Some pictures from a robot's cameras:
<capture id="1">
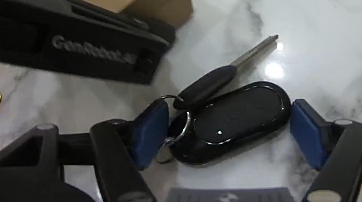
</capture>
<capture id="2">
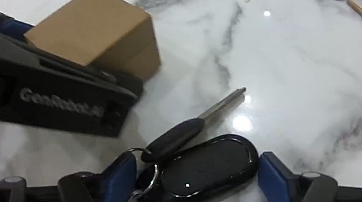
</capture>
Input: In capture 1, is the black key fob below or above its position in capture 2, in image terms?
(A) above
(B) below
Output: A
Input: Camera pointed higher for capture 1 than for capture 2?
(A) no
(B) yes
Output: A
